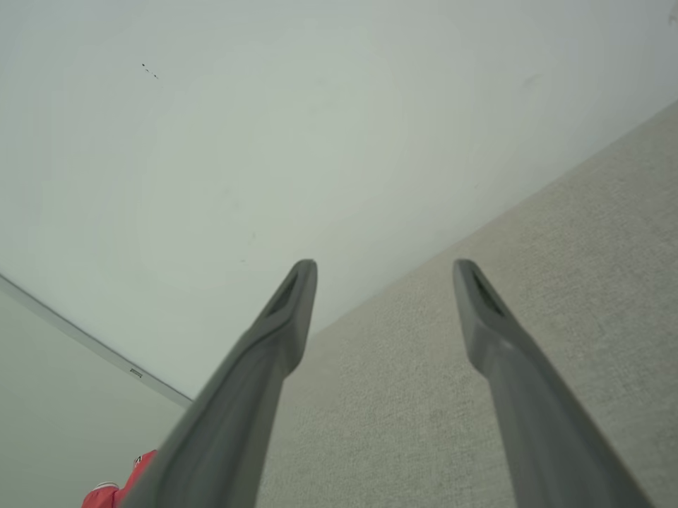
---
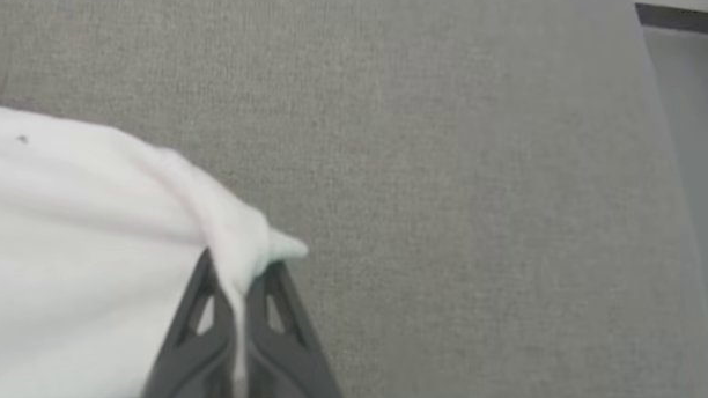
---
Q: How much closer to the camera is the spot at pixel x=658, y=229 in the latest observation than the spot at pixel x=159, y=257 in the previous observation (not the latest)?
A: 0.547 m
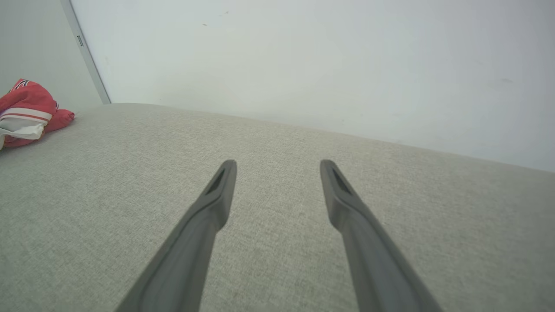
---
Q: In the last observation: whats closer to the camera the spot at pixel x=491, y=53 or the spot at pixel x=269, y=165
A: The spot at pixel x=269, y=165
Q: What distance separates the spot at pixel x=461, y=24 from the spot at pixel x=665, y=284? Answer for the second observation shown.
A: Roughly 0.160 m
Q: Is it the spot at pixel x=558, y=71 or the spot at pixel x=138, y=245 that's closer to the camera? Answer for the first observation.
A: The spot at pixel x=558, y=71
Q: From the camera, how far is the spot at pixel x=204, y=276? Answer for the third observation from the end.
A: Roughly 0.854 m
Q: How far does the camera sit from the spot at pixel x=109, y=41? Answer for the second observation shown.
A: Roughly 0.248 m
